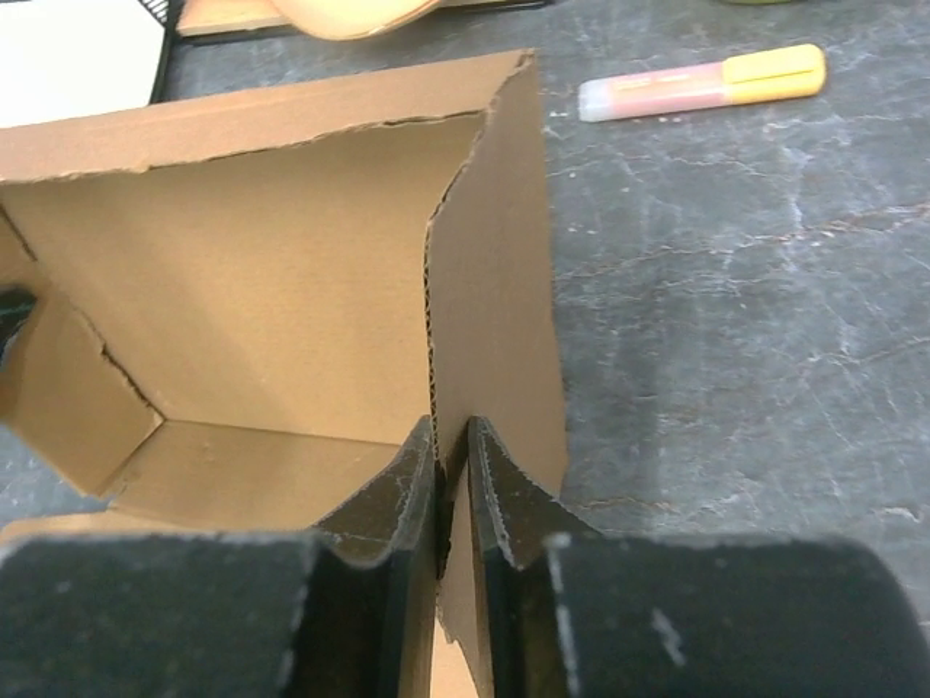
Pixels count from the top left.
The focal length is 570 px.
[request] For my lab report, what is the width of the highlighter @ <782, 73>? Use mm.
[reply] 21 mm
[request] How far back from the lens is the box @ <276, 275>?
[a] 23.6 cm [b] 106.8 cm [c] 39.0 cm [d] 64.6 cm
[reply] [a] 23.6 cm
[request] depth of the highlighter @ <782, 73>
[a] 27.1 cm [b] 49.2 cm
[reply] [a] 27.1 cm
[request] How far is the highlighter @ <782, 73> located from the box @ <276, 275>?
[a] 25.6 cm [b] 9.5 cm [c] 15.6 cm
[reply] [a] 25.6 cm
